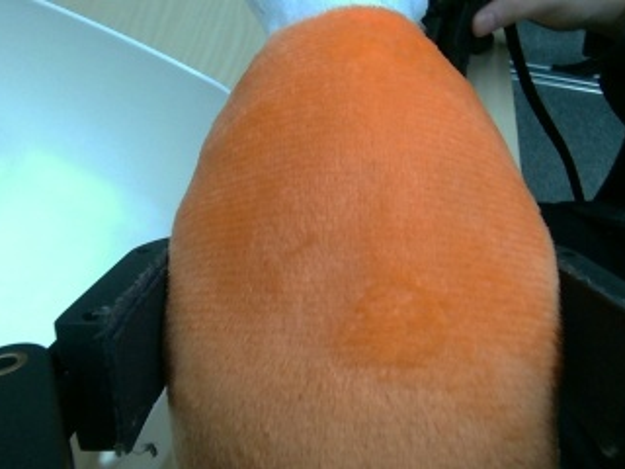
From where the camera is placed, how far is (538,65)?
4.436ft

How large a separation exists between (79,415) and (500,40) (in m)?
0.48

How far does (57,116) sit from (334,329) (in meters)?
0.28

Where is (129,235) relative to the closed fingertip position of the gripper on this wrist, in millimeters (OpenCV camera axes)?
(-137, -7, 182)

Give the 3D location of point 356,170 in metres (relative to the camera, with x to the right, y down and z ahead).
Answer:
(0.007, -0.010, 0.065)

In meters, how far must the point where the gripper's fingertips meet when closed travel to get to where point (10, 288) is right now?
0.27

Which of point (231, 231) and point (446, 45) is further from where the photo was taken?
point (446, 45)

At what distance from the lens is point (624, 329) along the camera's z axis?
0.217ft

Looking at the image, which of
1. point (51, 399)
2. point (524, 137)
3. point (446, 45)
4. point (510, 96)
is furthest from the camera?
point (524, 137)

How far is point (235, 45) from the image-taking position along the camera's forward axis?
1.314ft

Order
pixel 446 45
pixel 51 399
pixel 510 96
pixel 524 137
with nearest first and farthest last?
pixel 51 399, pixel 446 45, pixel 510 96, pixel 524 137

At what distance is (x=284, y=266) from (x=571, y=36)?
1.75m

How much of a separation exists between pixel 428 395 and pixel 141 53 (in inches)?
7.16

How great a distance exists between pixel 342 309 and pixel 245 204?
0.02 m

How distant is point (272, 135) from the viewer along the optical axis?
70 mm

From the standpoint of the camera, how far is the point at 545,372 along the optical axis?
0.07 metres

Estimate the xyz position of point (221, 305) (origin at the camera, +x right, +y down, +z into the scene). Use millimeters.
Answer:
(-15, 12, 68)

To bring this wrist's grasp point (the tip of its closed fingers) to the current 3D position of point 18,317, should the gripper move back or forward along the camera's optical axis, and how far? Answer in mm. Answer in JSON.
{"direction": "forward", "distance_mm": 155}

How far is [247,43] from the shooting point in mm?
402

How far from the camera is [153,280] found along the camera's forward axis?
7.8cm

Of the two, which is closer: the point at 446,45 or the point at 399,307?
the point at 399,307

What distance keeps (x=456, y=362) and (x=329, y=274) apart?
22 millimetres

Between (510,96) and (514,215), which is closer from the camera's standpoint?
(514,215)

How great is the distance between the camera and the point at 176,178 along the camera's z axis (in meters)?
0.27

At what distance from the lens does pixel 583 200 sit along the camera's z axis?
508 mm

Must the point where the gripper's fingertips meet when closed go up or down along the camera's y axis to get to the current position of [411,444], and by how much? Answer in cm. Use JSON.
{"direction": "down", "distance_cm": 2.1}

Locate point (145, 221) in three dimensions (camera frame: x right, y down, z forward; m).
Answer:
(-0.119, -0.009, 0.300)
